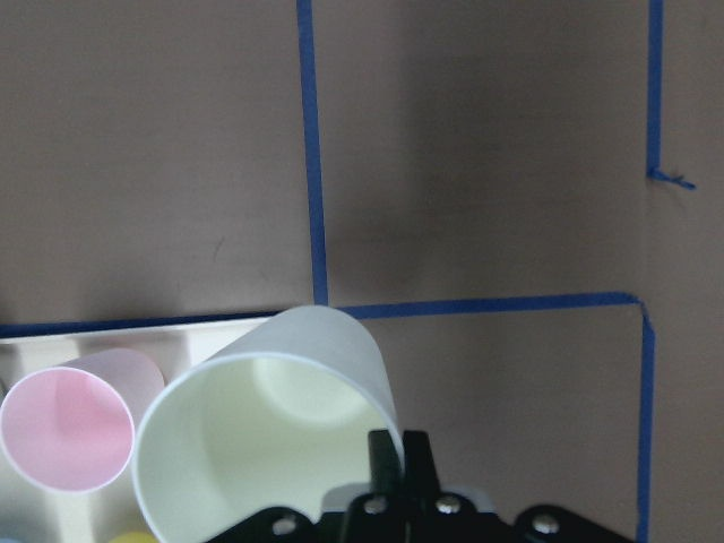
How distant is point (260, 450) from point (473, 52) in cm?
29.2

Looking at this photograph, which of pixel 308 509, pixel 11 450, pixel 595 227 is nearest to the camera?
pixel 308 509

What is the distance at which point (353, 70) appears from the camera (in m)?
0.358

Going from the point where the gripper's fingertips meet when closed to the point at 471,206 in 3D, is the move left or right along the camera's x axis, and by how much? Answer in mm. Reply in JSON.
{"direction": "right", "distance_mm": 63}

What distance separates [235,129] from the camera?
0.359m

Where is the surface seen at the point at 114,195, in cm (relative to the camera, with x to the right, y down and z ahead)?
(-17.2, -5.4, 36.2)

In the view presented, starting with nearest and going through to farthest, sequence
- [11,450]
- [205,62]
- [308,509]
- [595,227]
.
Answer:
[308,509] < [11,450] < [205,62] < [595,227]

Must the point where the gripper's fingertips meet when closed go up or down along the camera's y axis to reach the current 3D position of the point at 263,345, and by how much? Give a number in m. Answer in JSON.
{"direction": "up", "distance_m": 0.036}

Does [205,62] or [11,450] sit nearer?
[11,450]

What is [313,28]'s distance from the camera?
1.160 feet

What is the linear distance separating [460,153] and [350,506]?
0.295 m

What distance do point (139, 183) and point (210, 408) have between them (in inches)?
8.77

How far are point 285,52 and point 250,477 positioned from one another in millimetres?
276

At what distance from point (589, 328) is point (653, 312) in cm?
4.8

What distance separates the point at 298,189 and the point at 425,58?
4.93 inches

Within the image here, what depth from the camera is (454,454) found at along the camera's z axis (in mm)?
394

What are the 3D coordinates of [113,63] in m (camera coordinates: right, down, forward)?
(-0.168, -0.141, 0.351)

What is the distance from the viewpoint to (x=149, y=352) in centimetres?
37.3

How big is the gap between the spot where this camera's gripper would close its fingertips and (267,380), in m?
0.084

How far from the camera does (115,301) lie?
1.216 feet

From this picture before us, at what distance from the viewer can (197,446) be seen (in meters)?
0.184

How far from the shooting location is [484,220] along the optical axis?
0.373 metres

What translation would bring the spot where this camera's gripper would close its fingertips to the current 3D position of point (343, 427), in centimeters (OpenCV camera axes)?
(-2.1, 0.7, 5.9)

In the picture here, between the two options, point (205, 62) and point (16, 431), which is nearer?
point (16, 431)

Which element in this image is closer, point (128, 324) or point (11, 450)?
point (11, 450)

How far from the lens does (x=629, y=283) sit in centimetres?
38.3

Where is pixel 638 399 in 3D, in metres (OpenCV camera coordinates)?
(0.206, 0.095, 0.394)
